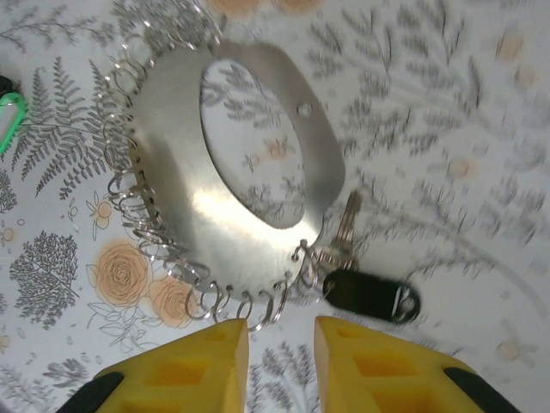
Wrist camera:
Find out if the green key at <7, 116> is farther than 100 mm from the camera
Reply YES or NO. Answer: YES
depth from camera for point <492, 52> Answer: 171 mm
Give me the depth of point <511, 169>. Answer: 163 mm
How much distance separates the camera from point <62, 275>? Answer: 220 mm
Determine whether point <388, 53> is positioned at a distance of less than 100 mm from the camera. Reply YES or NO. Answer: NO
quick check: point <509, 185> or point <47, 228> closer to cam? Answer: point <509, 185>
Camera-to-point <77, 280> range? Answer: 216 mm
